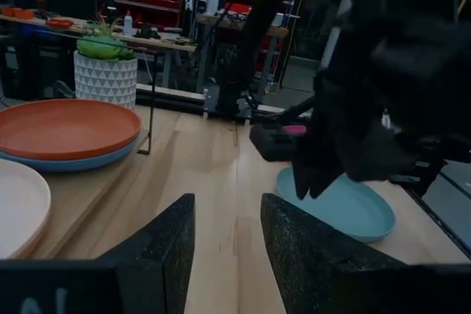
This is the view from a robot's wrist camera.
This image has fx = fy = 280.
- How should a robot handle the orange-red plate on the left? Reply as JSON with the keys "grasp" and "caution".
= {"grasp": "pinch the rim and lift slowly, keeping it level", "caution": "avoid dragging the plate stacked underneath"}
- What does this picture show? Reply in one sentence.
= A dim workshop scene seen from a gripper's camera, with colourful plates and a potted plant around a wooden tabletop and a dark robotic arm reaching in from the right.
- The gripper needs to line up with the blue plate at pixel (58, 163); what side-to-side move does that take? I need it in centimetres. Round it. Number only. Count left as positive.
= +19
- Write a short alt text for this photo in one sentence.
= Robot grippers work over a wooden table set with plates.
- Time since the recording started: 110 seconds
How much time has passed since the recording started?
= 110 seconds
